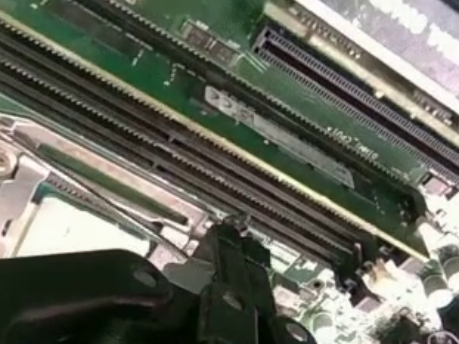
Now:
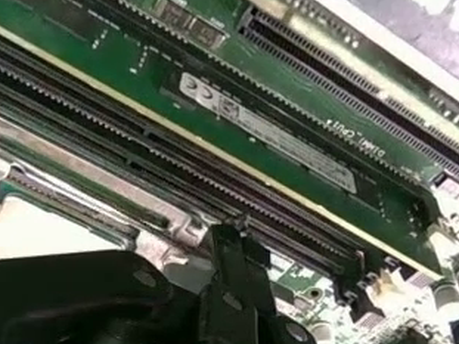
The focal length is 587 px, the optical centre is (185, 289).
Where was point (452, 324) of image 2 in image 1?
[440, 310]
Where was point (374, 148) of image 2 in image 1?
[368, 151]
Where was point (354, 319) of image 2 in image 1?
[354, 304]
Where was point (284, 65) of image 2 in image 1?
[290, 80]
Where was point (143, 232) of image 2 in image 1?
[166, 228]
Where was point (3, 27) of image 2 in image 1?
[60, 46]
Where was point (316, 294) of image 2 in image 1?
[318, 285]
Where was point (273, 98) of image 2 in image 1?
[281, 108]
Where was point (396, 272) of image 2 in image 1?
[389, 261]
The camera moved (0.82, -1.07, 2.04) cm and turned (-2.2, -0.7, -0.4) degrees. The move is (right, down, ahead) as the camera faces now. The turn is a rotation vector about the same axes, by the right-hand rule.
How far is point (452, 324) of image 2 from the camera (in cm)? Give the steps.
In image 1: (440, 310)
Lens distortion: small
Corrected for the turn = (440, 310) rotated by (2.2, 0.7, 0.4) degrees = (448, 289)
Disparity in y = 289 - 324 = -35 px
Pixels from centre = 289 - 289 = 0 px
Depth = (focal length * move down - pixels from centre * move ahead) / disparity = (587 * (-1.07) - 0 * 2.04) / (-35) = (-628.09 - 0) / (-35) = -628.09 / (-35) = 17.9 cm
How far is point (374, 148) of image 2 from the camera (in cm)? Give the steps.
In image 1: (368, 151)
Lens distortion: small
Corrected for the turn = (368, 151) rotated by (2.2, 0.7, 0.4) degrees = (379, 128)
Disparity in y = 128 - 148 = -20 px
Pixels from centre = 128 - 289 = -161 px
Depth = (focal length * move down - pixels from centre * move ahead) / disparity = (587 * (-1.07) - (-161) * 2.04) / (-20) = (-628.09 - (-328.44)) / (-20) = -299.65 / (-20) = 15.0 cm
